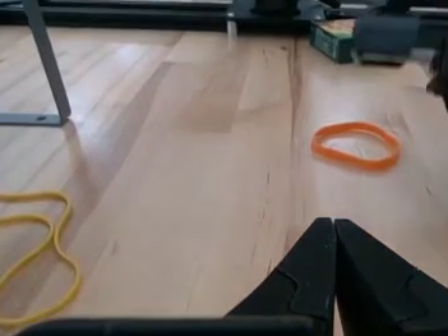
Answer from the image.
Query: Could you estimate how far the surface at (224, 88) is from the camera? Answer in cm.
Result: 38.7
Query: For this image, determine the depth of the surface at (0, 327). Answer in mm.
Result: 188
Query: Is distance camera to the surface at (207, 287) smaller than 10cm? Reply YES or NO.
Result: NO.
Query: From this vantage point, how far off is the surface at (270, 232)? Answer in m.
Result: 0.222
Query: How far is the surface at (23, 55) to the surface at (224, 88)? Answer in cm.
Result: 23.7
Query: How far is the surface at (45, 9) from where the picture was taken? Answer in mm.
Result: 585
